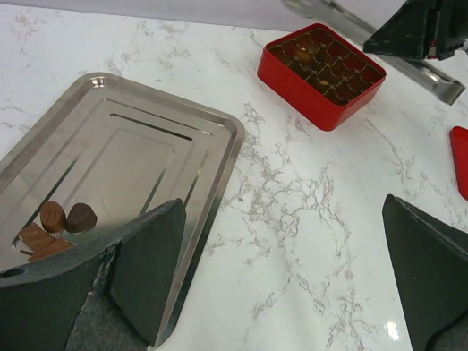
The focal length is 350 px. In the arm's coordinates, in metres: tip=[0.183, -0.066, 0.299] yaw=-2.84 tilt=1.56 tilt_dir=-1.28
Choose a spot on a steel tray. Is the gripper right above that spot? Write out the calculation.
Steel tray: at (217, 121)
Spot straight below the gripper: (208, 347)
Error right in the picture: about -0.028 m (measured in the arm's xy plane; from this camera angle, the point appears right of the landing spot)
Error up in the picture: about 0.320 m
Picture right, in the arm's axes = (cos(yaw), sin(yaw)) = (cos(-2.84), sin(-2.84)) = (-0.955, -0.297)
Picture up, in the arm's axes = (-sin(yaw), cos(yaw)) = (0.297, -0.955)
Move = error right * picture right + error up * picture up = -0.028 * (-0.955, -0.297) + 0.320 * (0.297, -0.955) = (0.122, -0.297) m
Target = tip + move = (0.183, -0.066) + (0.122, -0.297) = (0.305, -0.363) m
Length of the move = sqrt(0.122^2 + (-0.297)^2) = 0.321 m
Lined up (within 0.02 m)? 0.321 >= 0.02, so no
